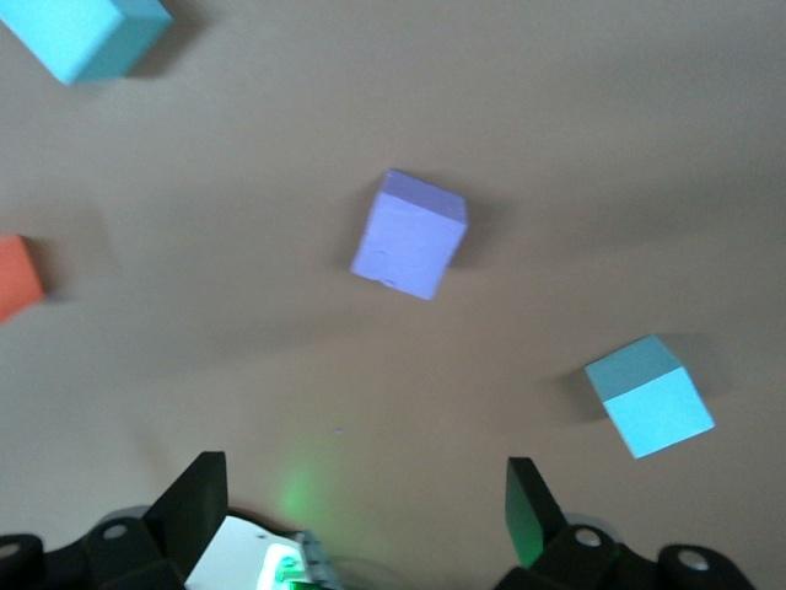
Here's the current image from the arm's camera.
Looking at the image, how far left or right of the fingertips is the stray blue block seen at x=86, y=39?
(A) left 0.163 m
(B) right 0.163 m
=> (A) left 0.163 m
From the hand camera, give the stray blue block seen at x=86, y=39's vertical offset from the gripper centerline.
(A) down 0.198 m
(B) up 0.198 m
=> (B) up 0.198 m
How much more forward travel do the fingers need to be level with the stray blue block seen at x=86, y=39?
(A) 0.254 m
(B) 0.117 m
=> (B) 0.117 m
